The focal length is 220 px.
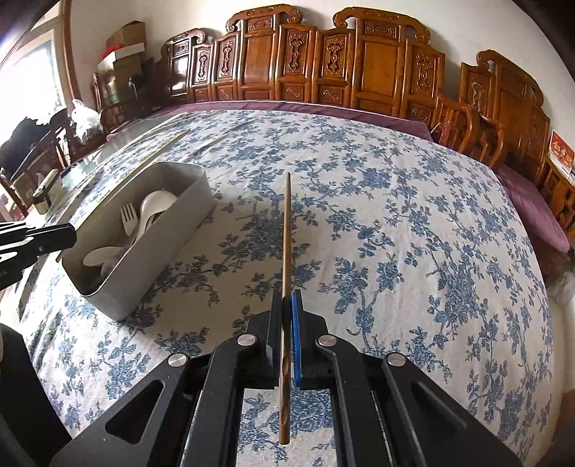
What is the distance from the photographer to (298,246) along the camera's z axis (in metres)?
0.24

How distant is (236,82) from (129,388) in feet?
5.05

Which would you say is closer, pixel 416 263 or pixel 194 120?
pixel 416 263

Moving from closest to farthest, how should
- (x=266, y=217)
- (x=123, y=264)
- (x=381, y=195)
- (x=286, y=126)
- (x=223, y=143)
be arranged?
1. (x=123, y=264)
2. (x=266, y=217)
3. (x=381, y=195)
4. (x=223, y=143)
5. (x=286, y=126)

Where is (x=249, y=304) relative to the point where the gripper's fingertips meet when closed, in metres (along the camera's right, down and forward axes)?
(-0.034, 0.019, 0.064)

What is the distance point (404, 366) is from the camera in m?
0.06

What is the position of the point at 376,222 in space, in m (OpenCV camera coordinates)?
(0.111, -0.025, 0.257)

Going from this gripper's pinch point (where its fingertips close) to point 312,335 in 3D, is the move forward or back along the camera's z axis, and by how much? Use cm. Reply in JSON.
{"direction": "back", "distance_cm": 4.3}

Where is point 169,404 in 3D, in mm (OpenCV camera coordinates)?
(-34, 48, 45)

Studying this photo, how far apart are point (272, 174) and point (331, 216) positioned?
127 millimetres

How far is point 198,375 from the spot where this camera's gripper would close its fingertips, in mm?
72

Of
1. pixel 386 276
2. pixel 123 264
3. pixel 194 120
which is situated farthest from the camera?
pixel 194 120

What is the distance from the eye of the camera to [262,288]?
8.04 inches

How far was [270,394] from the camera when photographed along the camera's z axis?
0.460ft

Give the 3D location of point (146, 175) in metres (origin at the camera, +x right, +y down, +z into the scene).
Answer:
(-0.209, -0.100, 0.271)

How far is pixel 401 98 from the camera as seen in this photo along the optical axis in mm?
844

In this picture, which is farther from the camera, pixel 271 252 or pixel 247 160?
pixel 247 160

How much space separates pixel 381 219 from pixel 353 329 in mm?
149

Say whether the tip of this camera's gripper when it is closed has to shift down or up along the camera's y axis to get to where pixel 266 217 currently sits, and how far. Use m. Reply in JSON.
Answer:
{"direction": "up", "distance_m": 0.067}

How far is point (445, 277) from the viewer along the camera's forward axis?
199 mm

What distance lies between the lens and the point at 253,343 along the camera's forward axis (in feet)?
0.25

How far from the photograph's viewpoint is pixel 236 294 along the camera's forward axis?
7.87 inches

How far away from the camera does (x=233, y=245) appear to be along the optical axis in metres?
0.24

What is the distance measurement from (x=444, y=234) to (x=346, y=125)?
37.6cm

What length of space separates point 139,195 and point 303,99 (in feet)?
3.70

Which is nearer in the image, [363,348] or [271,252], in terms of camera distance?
[363,348]

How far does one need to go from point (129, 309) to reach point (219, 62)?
1589mm
